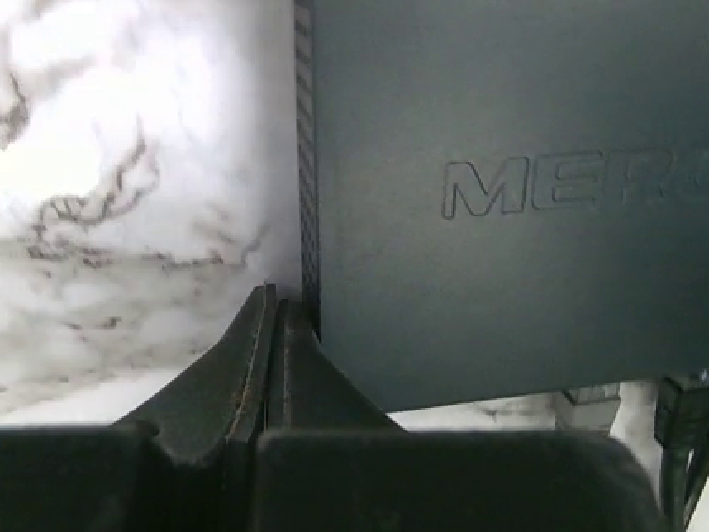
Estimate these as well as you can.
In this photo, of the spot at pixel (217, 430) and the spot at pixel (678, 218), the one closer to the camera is the spot at pixel (217, 430).
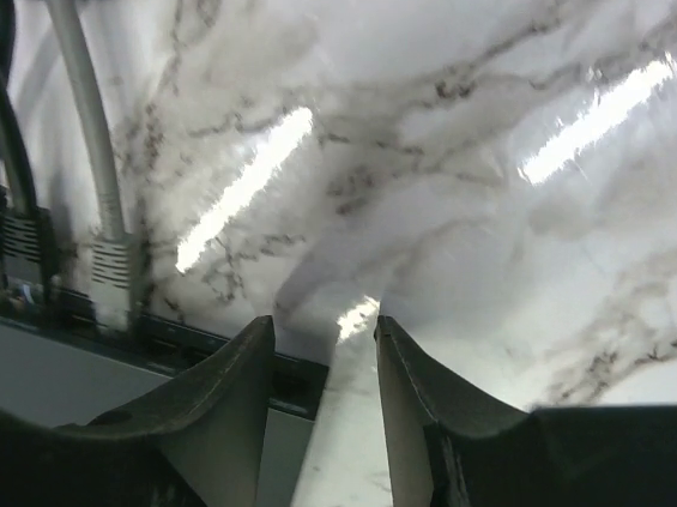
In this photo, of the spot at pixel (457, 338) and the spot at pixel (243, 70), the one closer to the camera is the spot at pixel (243, 70).
